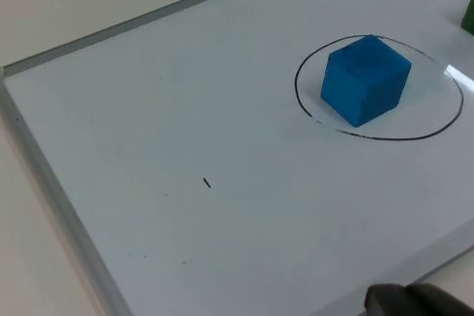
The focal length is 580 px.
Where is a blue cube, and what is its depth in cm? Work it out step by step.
Location: (366, 73)
Edge pixels: (329, 55), (397, 105)
Size in pixels = sqrt((397 - 329)^2 + (105 - 55)^2) = 84 px
Actual size: about 7.7 cm
Depth = focal length * actual size / size in pixels = 580 * 7.7 / 84 = 53.2 cm
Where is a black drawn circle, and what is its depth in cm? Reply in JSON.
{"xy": [296, 79], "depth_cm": 56.5}
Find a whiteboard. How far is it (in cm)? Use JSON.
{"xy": [232, 222], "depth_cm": 46.0}
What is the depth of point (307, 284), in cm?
42.2
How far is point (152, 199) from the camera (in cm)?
48.0
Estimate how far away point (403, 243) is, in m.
0.44
